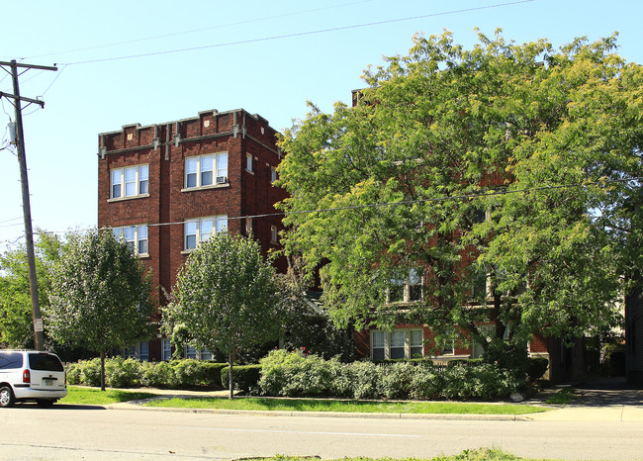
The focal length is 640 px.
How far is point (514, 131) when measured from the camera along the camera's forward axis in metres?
21.0

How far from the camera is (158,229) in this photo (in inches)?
1276

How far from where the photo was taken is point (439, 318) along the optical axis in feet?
71.3

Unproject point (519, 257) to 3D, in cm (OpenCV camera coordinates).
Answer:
(568, 78, 1822)

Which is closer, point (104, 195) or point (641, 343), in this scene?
point (641, 343)

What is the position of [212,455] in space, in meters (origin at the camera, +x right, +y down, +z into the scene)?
(-1.81, 3.73, 10.55)

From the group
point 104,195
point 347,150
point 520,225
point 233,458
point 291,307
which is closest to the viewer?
point 233,458

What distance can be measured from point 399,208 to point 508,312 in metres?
5.00

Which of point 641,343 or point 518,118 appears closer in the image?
point 518,118

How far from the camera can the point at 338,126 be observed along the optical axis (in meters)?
23.0

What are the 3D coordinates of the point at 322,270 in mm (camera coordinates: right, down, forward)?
(58, 1555, 24719)

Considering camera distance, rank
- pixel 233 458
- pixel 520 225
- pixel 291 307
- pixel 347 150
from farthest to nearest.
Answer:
1. pixel 291 307
2. pixel 347 150
3. pixel 520 225
4. pixel 233 458

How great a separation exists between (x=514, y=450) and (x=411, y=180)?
13.3 m

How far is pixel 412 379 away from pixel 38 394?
39.5 ft

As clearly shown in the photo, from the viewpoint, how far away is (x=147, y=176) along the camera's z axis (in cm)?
3294

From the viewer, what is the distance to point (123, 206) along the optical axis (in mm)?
33250

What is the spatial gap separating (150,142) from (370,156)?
1507cm

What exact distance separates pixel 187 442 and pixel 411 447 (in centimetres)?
423

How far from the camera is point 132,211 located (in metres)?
33.0

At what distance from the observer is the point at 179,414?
19.0 m

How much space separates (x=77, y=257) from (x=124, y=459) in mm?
15574

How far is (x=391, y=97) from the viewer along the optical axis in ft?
72.8

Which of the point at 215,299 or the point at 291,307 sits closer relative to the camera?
the point at 215,299
